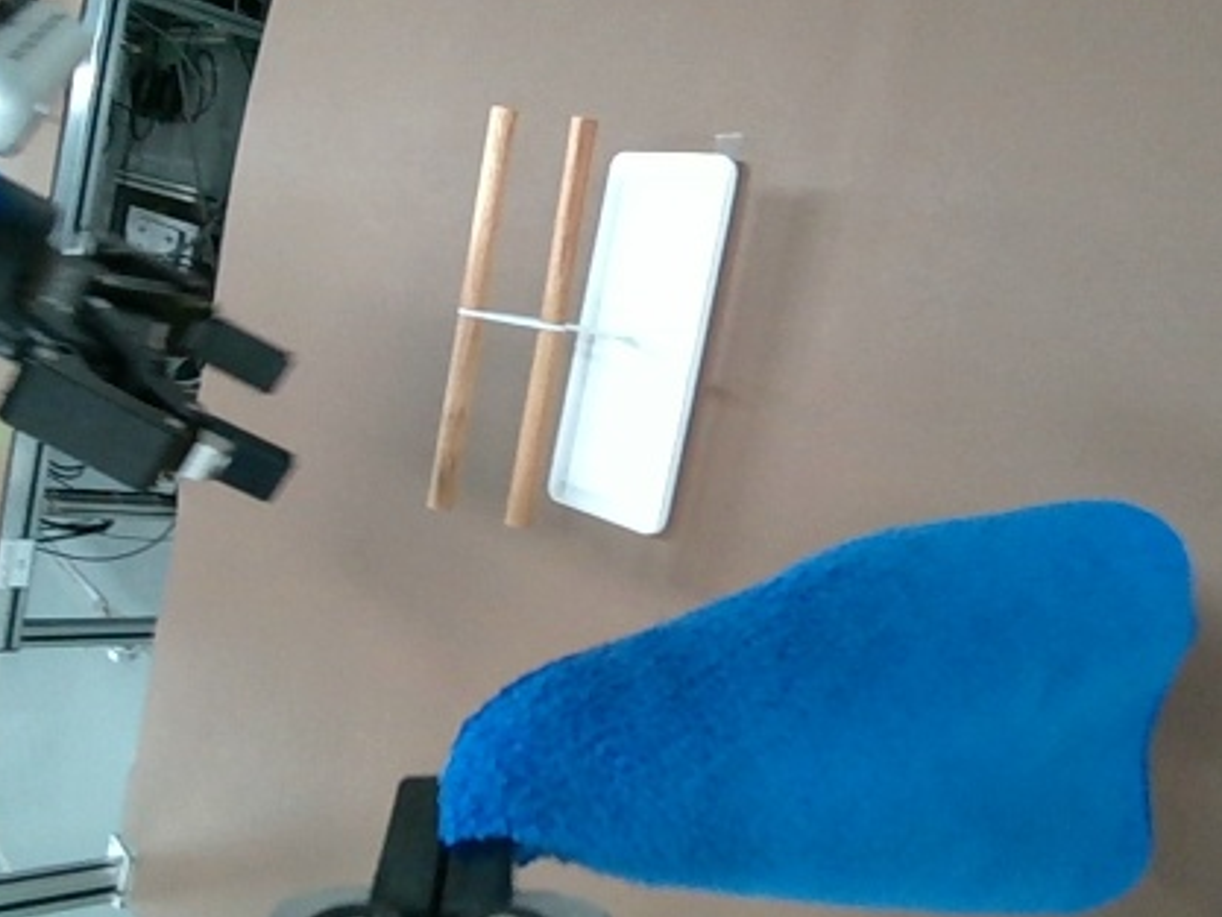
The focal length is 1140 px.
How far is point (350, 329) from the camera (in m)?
1.015
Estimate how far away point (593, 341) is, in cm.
76.8
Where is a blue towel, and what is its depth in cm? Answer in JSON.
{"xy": [912, 722], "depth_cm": 18.7}
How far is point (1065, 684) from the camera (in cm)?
22.3
